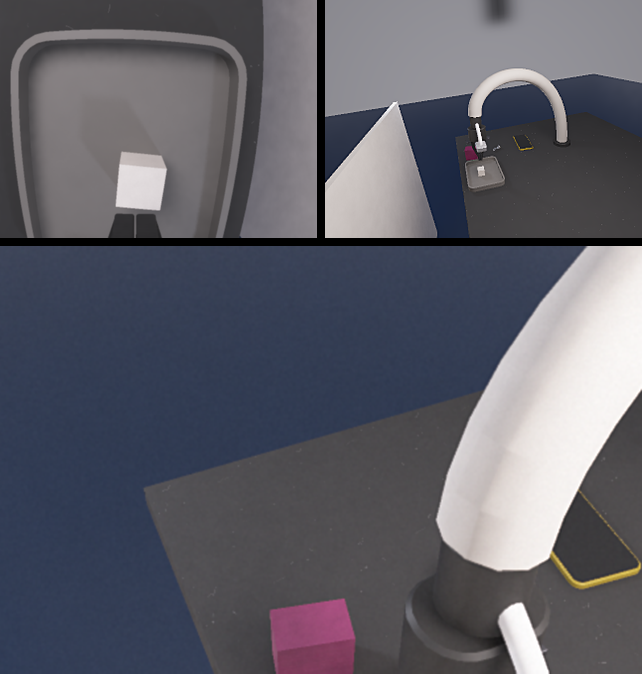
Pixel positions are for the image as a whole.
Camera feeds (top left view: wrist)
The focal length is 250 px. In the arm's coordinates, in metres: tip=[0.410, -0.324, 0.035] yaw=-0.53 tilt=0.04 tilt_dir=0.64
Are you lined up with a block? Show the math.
Block: pixel (140, 181)
Going straight down, the gripper lands at: (134, 184)
Offset right in the picture: about 0.004 m
Offset up in the picture: about 0.003 m
Picture right, in the arm's axes = (cos(yaw), sin(yaw)) = (cos(-0.53), sin(-0.53)) = (0.863, -0.506)
Picture up, in the arm's axes = (-sin(yaw), cos(yaw)) = (0.506, 0.863)
Move = offset right * picture right + offset up * picture up = 0.004 * (0.863, -0.506) + 0.003 * (0.506, 0.863) = (0.005, 0.001) m
Target = tip + move = (0.410, -0.324) + (0.005, 0.001) = (0.415, -0.323) m
Length of the move = sqrt(0.005^2 + 0.001^2) = 0.005 m
Lined up (within 0.02 m)? 0.005 < 0.02, so yes
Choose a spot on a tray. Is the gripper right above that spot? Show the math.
Tray: pixel (115, 113)
Going straight down, the gripper lands at: (134, 184)
Offset right in the picture: about -0.013 m
Offset up in the picture: about 0.042 m
Picture right, in the arm's axes = (cos(yaw), sin(yaw)) = (cos(-0.53), sin(-0.53)) = (0.863, -0.506)
Picture up, in the arm's axes = (-sin(yaw), cos(yaw)) = (0.506, 0.863)
Move = offset right * picture right + offset up * picture up = -0.013 * (0.863, -0.506) + 0.042 * (0.506, 0.863) = (0.010, 0.043) m
Target = tip + move = (0.410, -0.324) + (0.010, 0.043) = (0.420, -0.281) m
Length of the move = sqrt(0.010^2 + 0.043^2) = 0.044 m
Lined up (within 0.02 m)? 0.044 >= 0.02, so no
